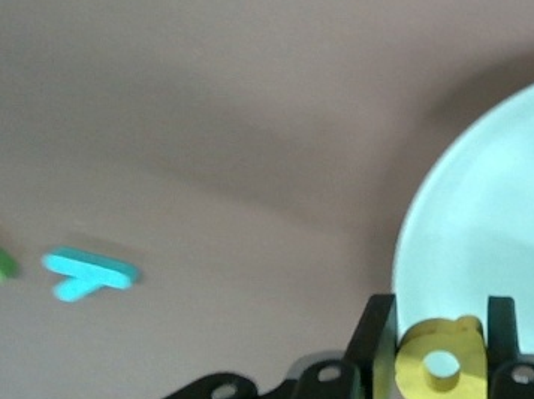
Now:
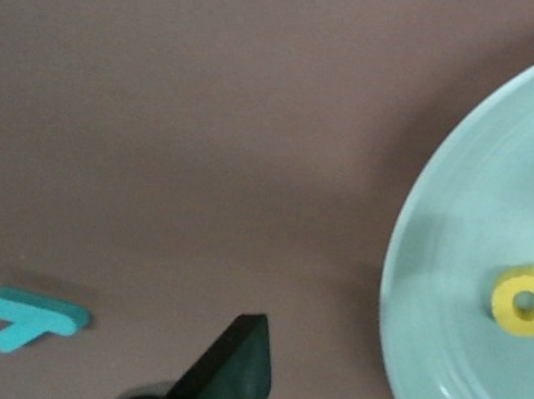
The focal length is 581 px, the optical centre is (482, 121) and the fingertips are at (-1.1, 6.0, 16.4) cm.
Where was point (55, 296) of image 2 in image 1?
[108, 256]
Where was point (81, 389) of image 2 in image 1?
[132, 331]
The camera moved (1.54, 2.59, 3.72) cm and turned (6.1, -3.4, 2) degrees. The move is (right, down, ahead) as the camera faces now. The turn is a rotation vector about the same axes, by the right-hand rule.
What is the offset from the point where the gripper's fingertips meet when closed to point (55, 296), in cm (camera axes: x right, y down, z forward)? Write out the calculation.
In image 1: (108, 256)
Lens distortion: small
With the camera's turn undone = (108, 256) rotated by (-6.1, 3.4, -2) degrees = (150, 329)
Disparity in x = 150 − 55 = 95 px
Pixels from centre = 150 − 482 = -332 px
Depth = (focal length × move right − pixels from centre × move ahead) / disparity = (581 × 1.54 − (-332) × 3.72) / 95 = (894.74 − (-1235.04)) / 95 = 2129.78 / 95 = 22.4 cm
Right of the camera ≈ -16.7 cm
Down from the camera ≈ 6.9 cm
From the fingertips = (right, down, depth) − fingertips = (-16.7, 6.9, 22.4) − (-1.1, 6.0, 16.4) = (-15.6, 0.9, 6.0) cm
Between the fingers? no
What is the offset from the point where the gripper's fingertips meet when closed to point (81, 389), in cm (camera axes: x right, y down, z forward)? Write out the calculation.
In image 1: (132, 331)
Lens distortion: small
With the camera's turn undone = (132, 331) rotated by (-6.1, 3.4, -2) degrees = (171, 407)
Disparity in x = 171 − 81 = 90 px
Pixels from centre = 171 − 482 = -311 px
Depth = (focal length × move right − pixels from centre × move ahead) / disparity = (581 × 1.54 − (-311) × 3.72) / 90 = (894.74 − (-1156.92)) / 90 = 2051.66 / 90 = 22.8 cm
Right of the camera ≈ -15.9 cm
Down from the camera ≈ 10.7 cm
From the fingertips = (right, down, depth) − fingertips = (-15.9, 10.7, 22.8) − (-1.1, 6.0, 16.4) = (-14.8, 4.7, 6.4) cm
Between the fingers? no
